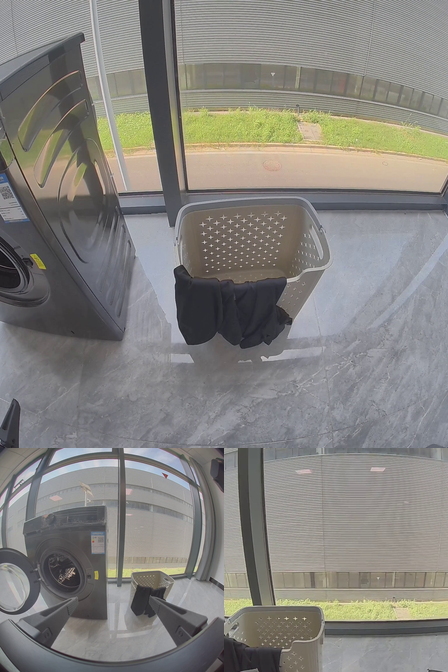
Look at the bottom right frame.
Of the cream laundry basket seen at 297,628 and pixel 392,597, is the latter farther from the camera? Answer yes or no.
yes
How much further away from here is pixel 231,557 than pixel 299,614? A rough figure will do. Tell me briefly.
Just about 13 inches.
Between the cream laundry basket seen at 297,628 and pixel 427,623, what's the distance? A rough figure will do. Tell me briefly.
Somewhere around 35 inches.
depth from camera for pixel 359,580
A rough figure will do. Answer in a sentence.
Pixel 359,580 sits about 44 inches away.
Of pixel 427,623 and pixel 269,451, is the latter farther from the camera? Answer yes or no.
no
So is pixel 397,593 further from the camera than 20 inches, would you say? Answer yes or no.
yes
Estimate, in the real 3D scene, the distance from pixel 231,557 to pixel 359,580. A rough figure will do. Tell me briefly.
Looks like 33 inches.
